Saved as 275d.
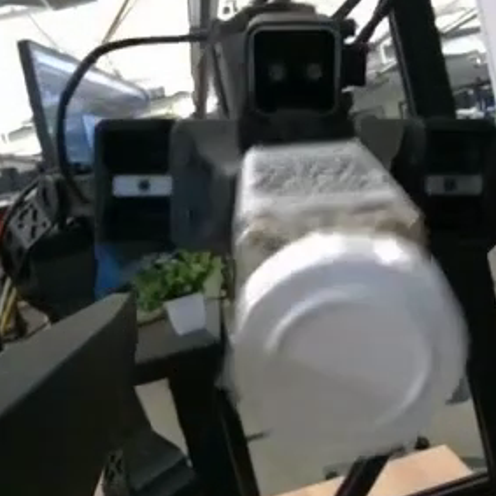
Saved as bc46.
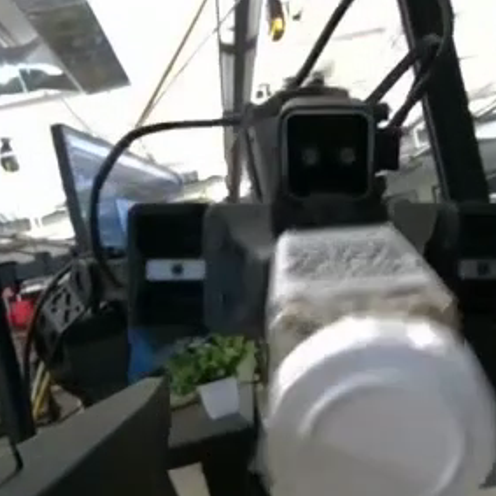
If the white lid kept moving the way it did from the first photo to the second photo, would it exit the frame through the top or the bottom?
the bottom
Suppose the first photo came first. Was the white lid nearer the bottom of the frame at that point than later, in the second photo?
no
